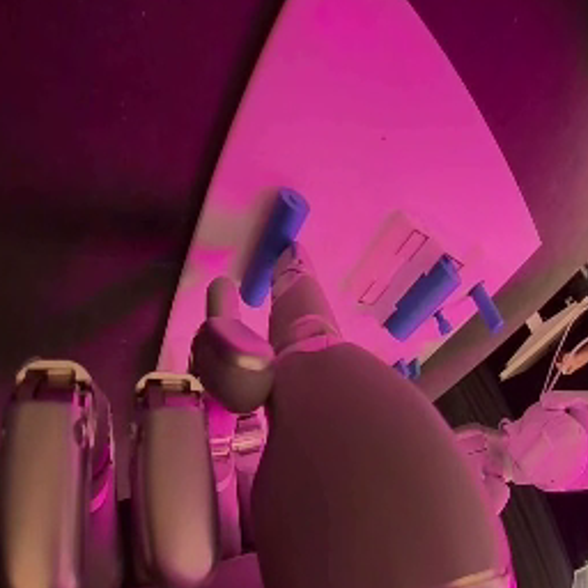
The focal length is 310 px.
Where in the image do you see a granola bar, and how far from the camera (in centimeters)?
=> I can't spot any granola bar.
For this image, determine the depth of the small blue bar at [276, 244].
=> about 13.6 cm
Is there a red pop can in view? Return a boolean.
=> false
